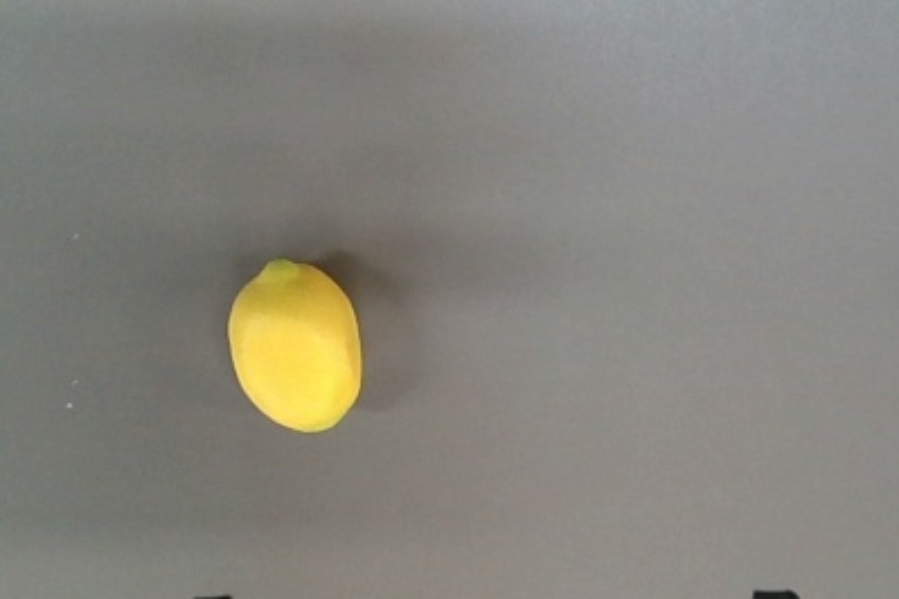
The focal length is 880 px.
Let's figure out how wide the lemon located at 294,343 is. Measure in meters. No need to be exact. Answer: approximately 0.06 m
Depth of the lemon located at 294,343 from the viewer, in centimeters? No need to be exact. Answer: approximately 42 cm
